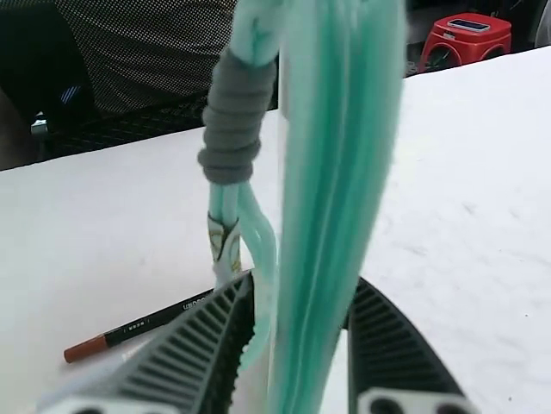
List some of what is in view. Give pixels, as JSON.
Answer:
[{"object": "upright teal pouch", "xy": [344, 129]}]

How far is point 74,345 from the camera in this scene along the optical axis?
259 millimetres

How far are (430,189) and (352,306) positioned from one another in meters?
0.28

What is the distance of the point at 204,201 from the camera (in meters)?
0.36

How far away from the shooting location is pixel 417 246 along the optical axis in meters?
0.30

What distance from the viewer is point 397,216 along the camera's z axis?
1.090 ft

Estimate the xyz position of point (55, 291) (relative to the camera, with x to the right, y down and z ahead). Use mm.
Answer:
(-167, 63, 296)

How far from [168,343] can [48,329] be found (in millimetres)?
222

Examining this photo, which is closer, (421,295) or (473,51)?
(421,295)

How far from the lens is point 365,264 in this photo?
0.29m

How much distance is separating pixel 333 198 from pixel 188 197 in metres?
0.29

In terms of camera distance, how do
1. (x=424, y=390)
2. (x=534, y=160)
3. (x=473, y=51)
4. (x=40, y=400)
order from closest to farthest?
1. (x=424, y=390)
2. (x=40, y=400)
3. (x=534, y=160)
4. (x=473, y=51)

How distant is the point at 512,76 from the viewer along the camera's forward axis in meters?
0.52

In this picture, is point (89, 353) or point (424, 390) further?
point (89, 353)

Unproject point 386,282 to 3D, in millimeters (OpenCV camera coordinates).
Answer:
(79, 54, 280)

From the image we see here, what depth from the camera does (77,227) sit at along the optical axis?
350 millimetres

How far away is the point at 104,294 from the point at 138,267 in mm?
31

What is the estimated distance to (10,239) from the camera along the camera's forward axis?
345mm
